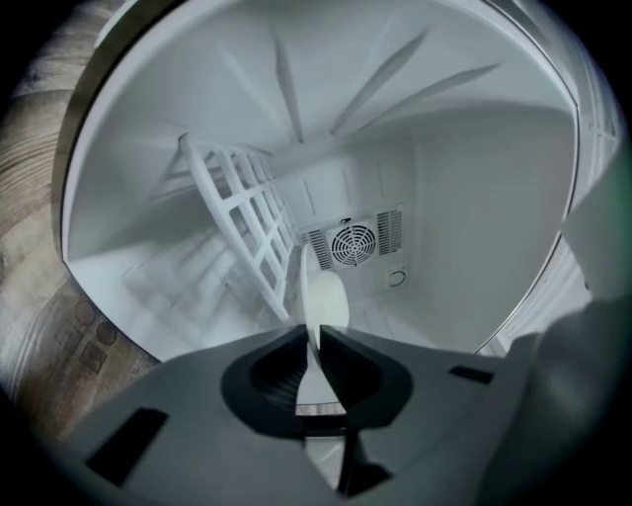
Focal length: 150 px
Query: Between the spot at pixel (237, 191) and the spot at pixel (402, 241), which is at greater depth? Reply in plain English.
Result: The farther one is the spot at pixel (402, 241).
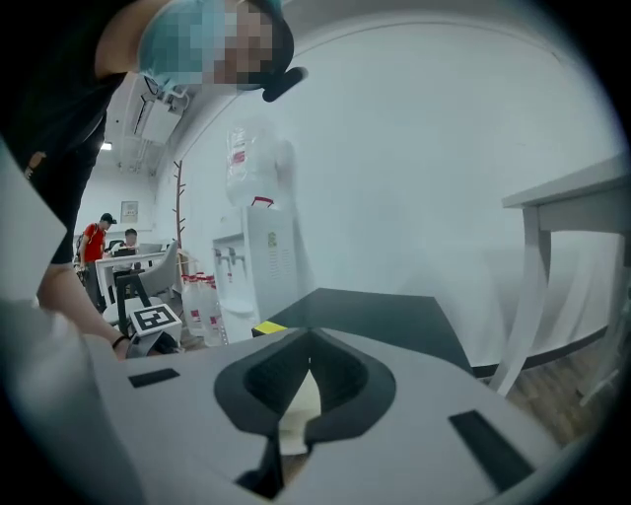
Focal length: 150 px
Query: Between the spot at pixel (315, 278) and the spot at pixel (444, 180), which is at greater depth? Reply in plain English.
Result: The farther one is the spot at pixel (315, 278).
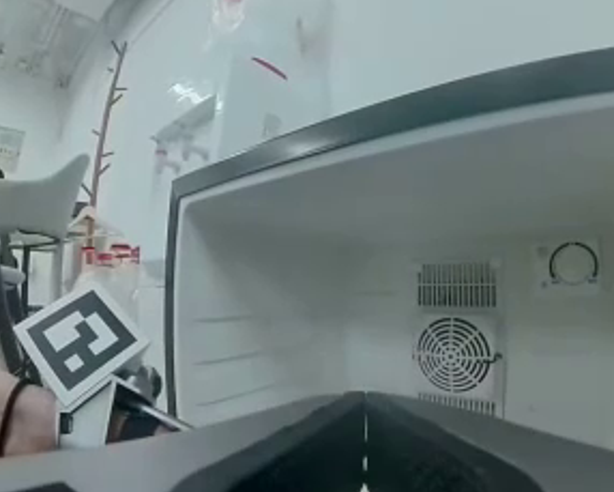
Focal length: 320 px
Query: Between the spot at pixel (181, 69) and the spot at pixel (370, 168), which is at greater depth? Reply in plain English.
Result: The farther one is the spot at pixel (181, 69).
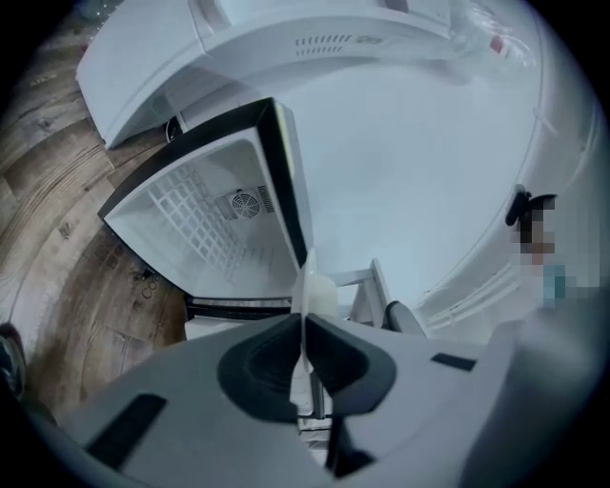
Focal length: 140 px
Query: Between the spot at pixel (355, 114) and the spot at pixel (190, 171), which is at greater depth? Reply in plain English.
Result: The farther one is the spot at pixel (355, 114).
